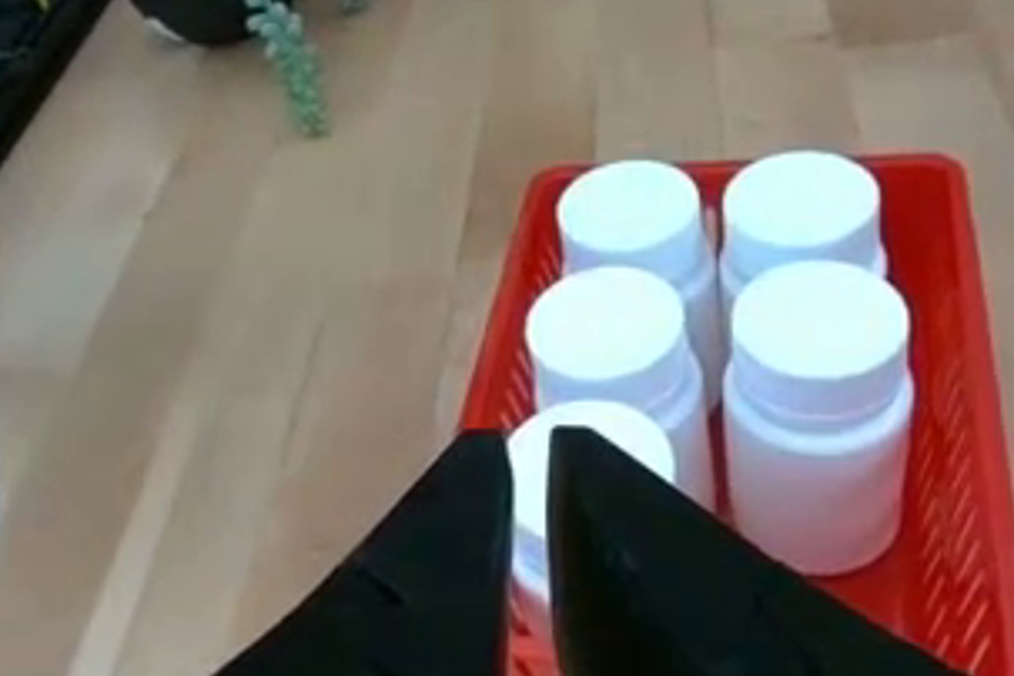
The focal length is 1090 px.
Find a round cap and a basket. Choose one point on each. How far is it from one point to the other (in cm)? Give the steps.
Round cap: at (821, 329), depth ~ 22.4 cm
Basket: at (938, 587), depth ~ 23.9 cm
Gap in the image plane ~ 6.6 cm
Depth gap = 23.9 - 22.4 = 1.5 cm
Total distance = sqrt(gap in the image plane**2 + depth gap**2) = sqrt(6.6**2 + 1.5**2) = 6.8 cm
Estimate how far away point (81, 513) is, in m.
0.347
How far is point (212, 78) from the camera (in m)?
0.536
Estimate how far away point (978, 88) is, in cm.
38.4
